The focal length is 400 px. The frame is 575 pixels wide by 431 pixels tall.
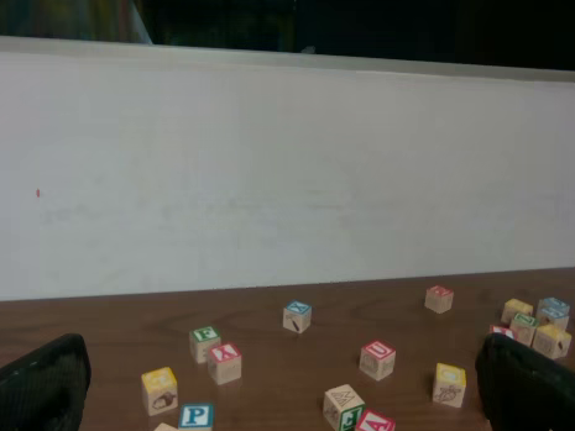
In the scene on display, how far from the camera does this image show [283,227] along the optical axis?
2.182ft

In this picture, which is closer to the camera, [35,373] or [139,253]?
[35,373]

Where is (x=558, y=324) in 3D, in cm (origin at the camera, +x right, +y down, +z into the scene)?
(38.8, 15.6, 57.8)

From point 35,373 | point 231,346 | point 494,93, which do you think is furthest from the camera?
point 494,93

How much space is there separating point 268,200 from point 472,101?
1.251 ft

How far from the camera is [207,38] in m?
0.599

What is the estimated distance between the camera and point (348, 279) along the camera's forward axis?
0.721m

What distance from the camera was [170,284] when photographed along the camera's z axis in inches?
25.58

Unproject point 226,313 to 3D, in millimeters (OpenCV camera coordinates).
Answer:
(-91, 146, 599)

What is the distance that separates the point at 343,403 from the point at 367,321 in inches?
8.37

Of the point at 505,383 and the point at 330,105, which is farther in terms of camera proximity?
the point at 330,105

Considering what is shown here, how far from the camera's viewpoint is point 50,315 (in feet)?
1.858

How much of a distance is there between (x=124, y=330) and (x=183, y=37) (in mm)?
430

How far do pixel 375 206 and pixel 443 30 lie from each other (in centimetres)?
32.0

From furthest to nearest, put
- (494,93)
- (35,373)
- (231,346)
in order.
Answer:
(494,93), (231,346), (35,373)

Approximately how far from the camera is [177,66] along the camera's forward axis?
560 mm

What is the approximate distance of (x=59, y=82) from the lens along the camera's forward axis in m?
0.533

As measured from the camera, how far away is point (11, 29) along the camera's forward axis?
1.760ft

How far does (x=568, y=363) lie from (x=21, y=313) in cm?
75.4

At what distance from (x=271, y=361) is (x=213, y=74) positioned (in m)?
0.400

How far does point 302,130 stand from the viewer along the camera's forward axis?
62.6 centimetres

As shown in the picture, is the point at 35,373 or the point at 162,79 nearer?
the point at 35,373

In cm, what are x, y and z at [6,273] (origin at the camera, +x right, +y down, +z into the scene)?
(-42.0, 8.7, 58.8)
